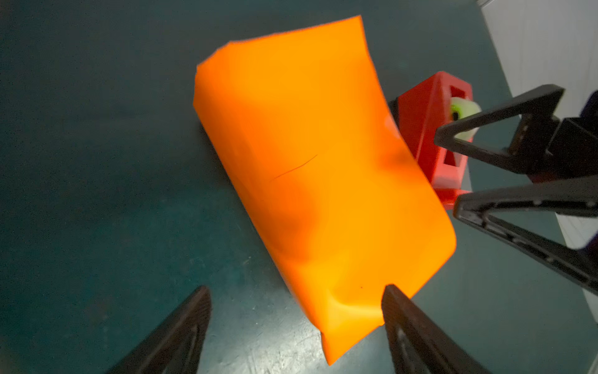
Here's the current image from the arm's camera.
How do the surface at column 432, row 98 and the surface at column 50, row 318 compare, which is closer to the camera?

The closer one is the surface at column 50, row 318.

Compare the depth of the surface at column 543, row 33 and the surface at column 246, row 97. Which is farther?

The surface at column 543, row 33, I'd say.

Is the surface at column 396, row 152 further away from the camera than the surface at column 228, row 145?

yes

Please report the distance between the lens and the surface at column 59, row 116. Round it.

The camera is 15 centimeters from the surface at column 59, row 116.

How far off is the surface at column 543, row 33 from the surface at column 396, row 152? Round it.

58 centimeters or so.

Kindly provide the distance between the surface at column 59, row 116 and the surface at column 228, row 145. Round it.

Close to 13 centimeters.

